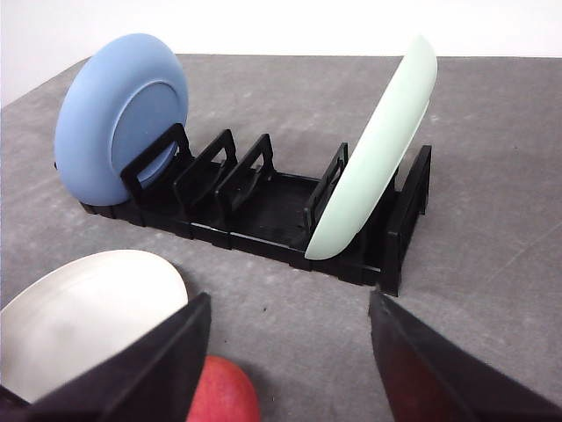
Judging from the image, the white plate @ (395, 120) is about 165 millimetres long.
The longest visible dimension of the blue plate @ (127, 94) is 185 millimetres.
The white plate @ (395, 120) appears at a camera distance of 243 millimetres.
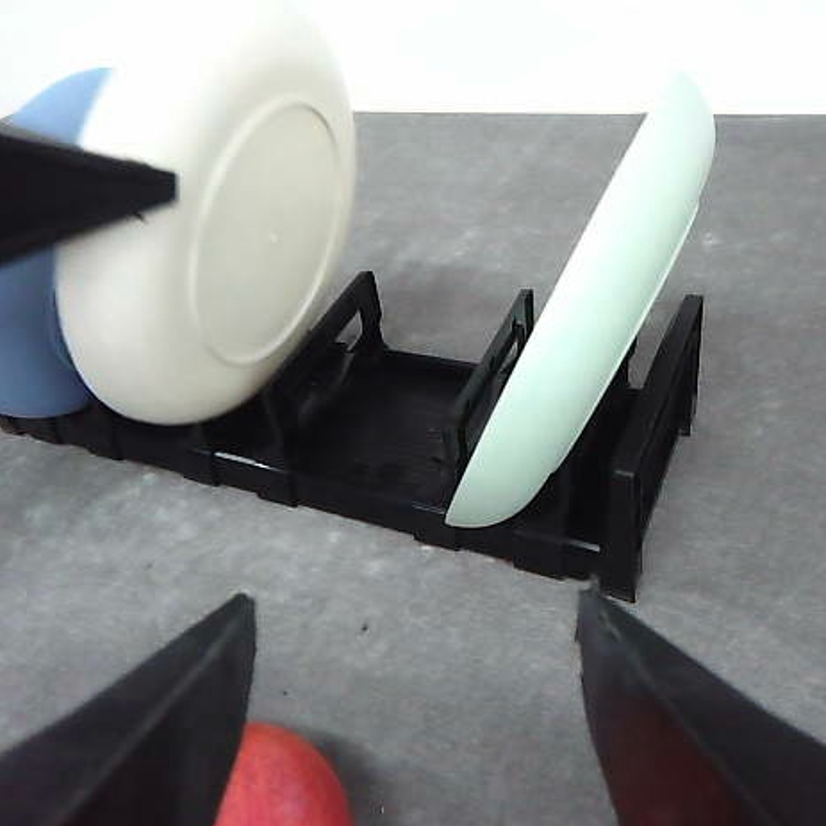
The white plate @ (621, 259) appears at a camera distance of 244 millimetres.
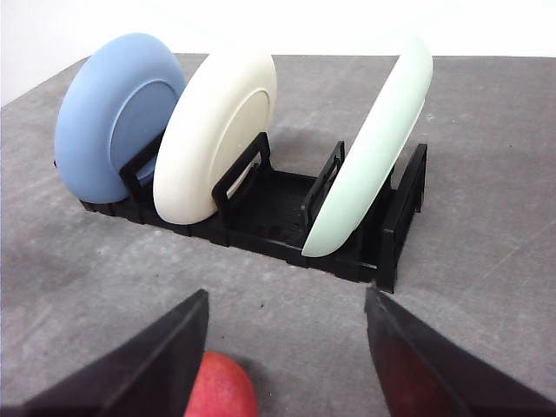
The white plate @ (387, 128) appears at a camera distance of 244 millimetres.
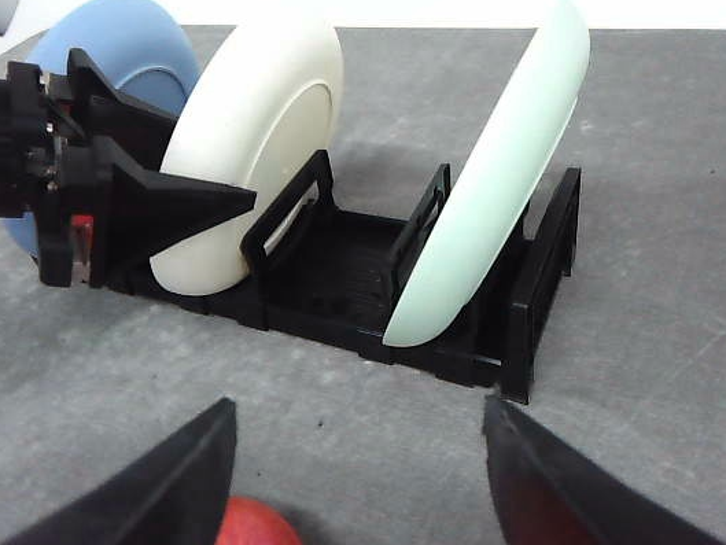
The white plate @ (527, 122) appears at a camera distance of 244 millimetres.
